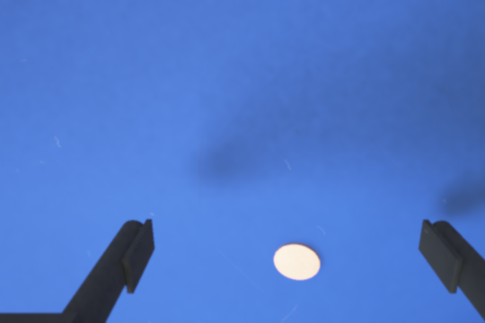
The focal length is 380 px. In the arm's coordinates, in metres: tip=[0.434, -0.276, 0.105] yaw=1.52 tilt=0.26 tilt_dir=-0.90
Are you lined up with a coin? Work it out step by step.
Coin: at (296, 260)
Where the gripper would land: (294, 197)
Offset right in the image ≈ 0.003 m
Offset up in the image ≈ -0.033 m
Image right, in the arm's axes = (cos(yaw), sin(yaw)) = (cos(1.52), sin(1.52)) = (0.051, 0.999)
Image up, in the arm's axes = (-sin(yaw), cos(yaw)) = (-0.999, 0.051)
Move = offset right * image right + offset up * image up = 0.003 * (0.051, 0.999) + (-0.033) * (-0.999, 0.051) = (0.033, 0.001) m
Target = tip + move = (0.434, -0.276) + (0.033, 0.001) = (0.467, -0.275) m
Length of the move = sqrt(0.033^2 + 0.001^2) = 0.033 m
Lined up (within 0.02 m)? 0.033 >= 0.02, so no
